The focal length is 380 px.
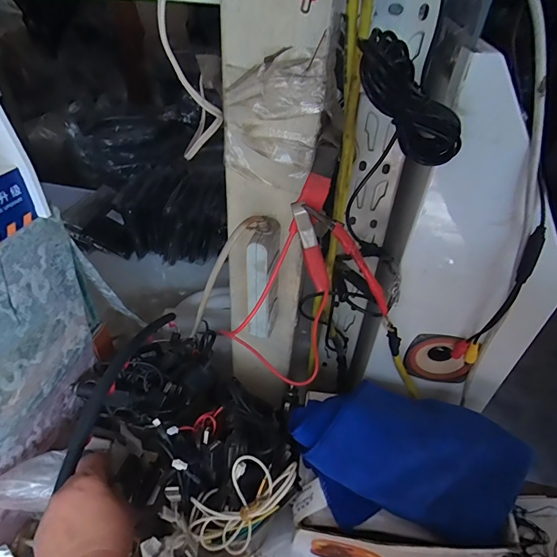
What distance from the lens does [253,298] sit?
1.220 ft

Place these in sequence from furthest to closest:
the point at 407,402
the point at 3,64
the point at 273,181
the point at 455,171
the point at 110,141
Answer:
the point at 3,64
the point at 110,141
the point at 407,402
the point at 273,181
the point at 455,171

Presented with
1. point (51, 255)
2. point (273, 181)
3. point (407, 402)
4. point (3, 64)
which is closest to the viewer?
point (273, 181)

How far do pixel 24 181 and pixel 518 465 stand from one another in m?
0.537

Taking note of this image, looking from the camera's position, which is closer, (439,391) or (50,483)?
(50,483)

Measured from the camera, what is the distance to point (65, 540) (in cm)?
28.7

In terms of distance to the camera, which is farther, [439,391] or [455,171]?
[439,391]

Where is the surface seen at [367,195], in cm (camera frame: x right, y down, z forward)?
(8.8, -8.2, 37.8)

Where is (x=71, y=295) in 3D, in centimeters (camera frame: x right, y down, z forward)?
(-22.8, 1.8, 42.2)

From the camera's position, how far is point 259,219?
336 mm

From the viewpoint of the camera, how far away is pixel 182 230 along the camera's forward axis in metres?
0.772

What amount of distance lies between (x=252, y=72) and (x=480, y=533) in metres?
0.452

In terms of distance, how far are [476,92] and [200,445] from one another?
36.9cm

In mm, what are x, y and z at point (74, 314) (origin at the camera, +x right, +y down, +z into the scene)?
(-229, 40, 431)

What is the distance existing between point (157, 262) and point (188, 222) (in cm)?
14.8

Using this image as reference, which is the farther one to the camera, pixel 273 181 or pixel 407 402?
pixel 407 402

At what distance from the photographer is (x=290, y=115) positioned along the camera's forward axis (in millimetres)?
300

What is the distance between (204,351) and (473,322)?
0.316 m

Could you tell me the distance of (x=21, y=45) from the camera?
1.661 metres

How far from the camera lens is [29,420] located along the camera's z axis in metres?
0.389

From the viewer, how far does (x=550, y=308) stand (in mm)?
369

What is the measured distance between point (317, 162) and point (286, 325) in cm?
20.8

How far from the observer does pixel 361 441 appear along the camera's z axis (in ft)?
1.186
